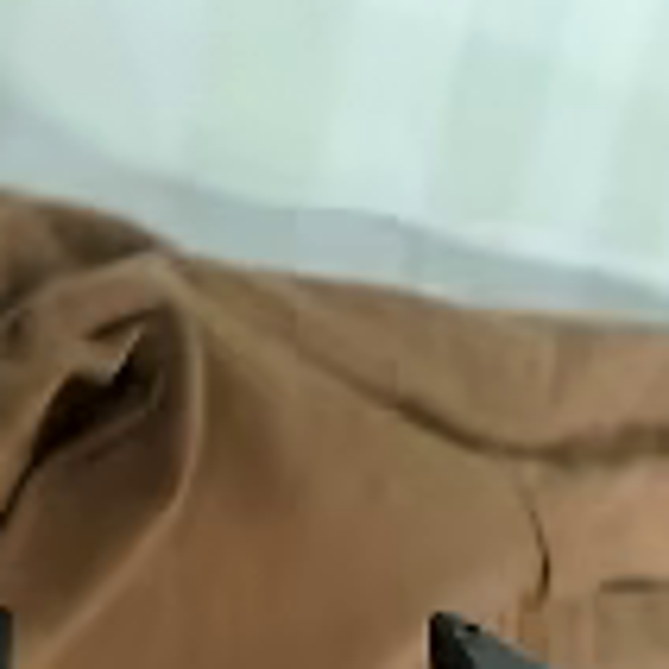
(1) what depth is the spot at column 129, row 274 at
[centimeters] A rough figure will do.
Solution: I'd say 25cm.
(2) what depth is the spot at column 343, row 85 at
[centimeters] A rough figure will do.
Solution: I'd say 30cm.
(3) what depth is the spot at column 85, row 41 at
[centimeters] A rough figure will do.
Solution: I'd say 24cm.
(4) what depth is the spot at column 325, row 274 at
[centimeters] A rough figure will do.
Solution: I'd say 31cm.
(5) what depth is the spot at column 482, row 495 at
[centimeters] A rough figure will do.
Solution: I'd say 37cm.
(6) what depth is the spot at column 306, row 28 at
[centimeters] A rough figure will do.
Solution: I'd say 28cm.
